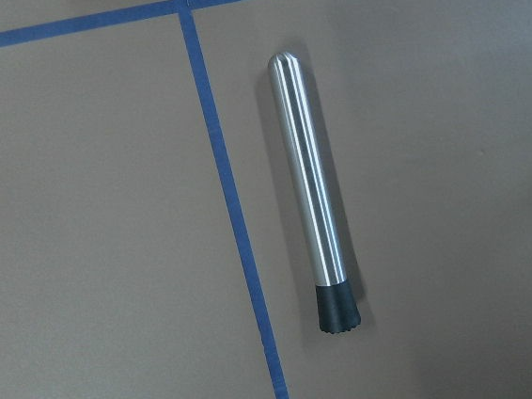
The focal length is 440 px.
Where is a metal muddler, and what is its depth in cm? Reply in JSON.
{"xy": [336, 309], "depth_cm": 32.1}
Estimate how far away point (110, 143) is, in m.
0.312
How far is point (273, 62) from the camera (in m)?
0.315
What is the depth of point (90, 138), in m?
0.310
